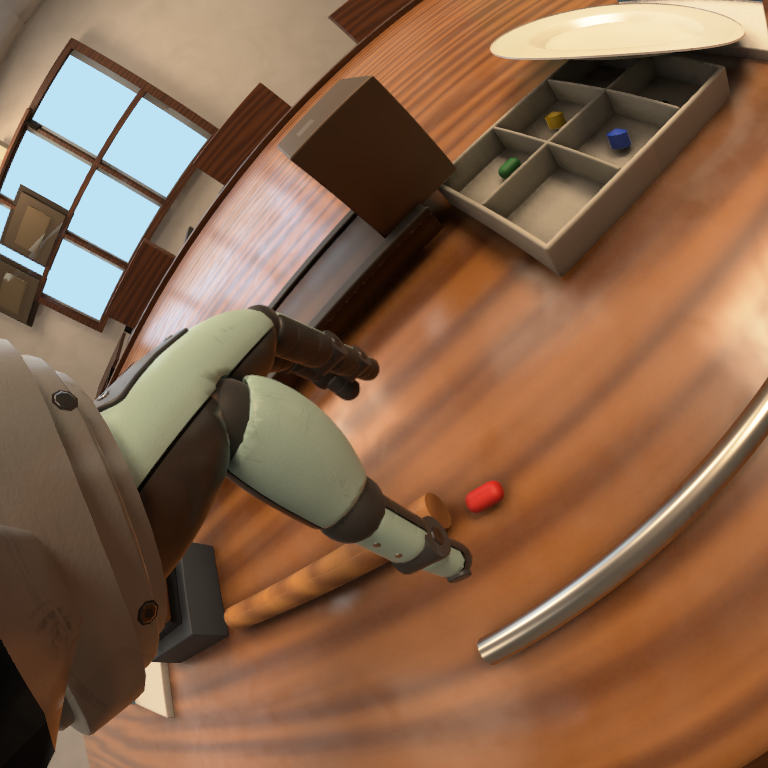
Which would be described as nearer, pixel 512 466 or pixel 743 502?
pixel 743 502

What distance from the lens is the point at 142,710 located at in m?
0.363

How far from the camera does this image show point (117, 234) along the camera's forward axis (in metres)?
3.007

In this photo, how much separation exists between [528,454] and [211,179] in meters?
4.030

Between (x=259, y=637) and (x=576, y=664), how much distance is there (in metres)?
0.247

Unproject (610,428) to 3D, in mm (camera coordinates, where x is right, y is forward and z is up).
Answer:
(107, 161, -21)

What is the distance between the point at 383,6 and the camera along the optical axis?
49.57 inches

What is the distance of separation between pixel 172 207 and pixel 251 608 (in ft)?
13.307

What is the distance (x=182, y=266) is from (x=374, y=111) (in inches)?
43.10

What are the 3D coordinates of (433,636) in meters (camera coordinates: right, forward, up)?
(0.027, 0.177, -0.136)

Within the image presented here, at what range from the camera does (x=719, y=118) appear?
149 millimetres

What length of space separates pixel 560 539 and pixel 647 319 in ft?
0.385

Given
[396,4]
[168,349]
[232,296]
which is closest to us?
[168,349]

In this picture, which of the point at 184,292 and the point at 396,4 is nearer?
the point at 184,292

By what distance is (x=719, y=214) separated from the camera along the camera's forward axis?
145mm

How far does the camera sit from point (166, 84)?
236.4 centimetres

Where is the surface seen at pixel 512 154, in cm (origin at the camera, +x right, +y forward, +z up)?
(10.5, 26.7, 18.8)

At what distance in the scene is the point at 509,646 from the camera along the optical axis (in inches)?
5.41

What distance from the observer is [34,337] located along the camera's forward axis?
3272 millimetres

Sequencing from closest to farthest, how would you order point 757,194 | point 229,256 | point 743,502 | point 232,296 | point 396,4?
1. point 743,502
2. point 757,194
3. point 232,296
4. point 229,256
5. point 396,4

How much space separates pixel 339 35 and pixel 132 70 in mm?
1954

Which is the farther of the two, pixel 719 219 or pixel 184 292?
pixel 184 292

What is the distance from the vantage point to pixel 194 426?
2.46 inches
